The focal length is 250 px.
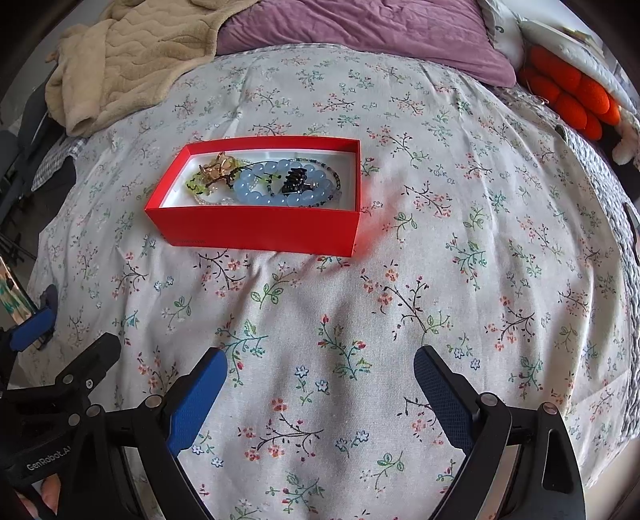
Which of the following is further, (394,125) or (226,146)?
(394,125)

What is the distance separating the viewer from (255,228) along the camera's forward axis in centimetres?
18.2

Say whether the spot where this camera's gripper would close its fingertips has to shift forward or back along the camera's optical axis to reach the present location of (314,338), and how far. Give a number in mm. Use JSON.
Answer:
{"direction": "forward", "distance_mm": 55}

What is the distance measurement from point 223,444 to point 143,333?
0.398ft

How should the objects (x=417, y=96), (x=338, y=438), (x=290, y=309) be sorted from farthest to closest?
1. (x=417, y=96)
2. (x=290, y=309)
3. (x=338, y=438)

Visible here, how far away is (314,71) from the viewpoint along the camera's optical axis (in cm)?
29.7

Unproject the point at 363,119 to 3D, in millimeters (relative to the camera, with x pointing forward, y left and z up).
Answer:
(277, -56, 217)

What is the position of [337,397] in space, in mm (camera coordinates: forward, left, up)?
(162, -12, -82)

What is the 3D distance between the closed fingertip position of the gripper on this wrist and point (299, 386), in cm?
5.8

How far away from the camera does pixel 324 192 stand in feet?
0.618

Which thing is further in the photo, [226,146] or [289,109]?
[289,109]

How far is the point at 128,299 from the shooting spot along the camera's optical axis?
0.188 meters

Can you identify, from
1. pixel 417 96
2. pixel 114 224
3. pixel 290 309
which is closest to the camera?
pixel 290 309

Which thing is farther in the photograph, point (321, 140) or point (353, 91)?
point (353, 91)

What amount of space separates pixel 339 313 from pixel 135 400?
198mm

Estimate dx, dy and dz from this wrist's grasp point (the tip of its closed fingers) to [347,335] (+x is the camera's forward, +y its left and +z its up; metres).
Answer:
(0.050, -0.018, -0.004)

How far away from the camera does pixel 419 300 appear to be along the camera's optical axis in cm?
18.9

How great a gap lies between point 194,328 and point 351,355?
129 mm

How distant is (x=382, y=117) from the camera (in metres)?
0.278

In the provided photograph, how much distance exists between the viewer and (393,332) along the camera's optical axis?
0.180 metres

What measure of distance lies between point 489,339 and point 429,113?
0.326m

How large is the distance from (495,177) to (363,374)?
29.6 cm

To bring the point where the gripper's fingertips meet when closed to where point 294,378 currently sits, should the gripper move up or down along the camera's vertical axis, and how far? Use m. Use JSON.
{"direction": "down", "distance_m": 0.035}

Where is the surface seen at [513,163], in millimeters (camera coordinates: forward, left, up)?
(254, -289, 177)

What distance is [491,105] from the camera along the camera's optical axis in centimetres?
27.6

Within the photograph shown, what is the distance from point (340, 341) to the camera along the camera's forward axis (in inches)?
7.05

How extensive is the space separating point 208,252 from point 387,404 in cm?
19.6
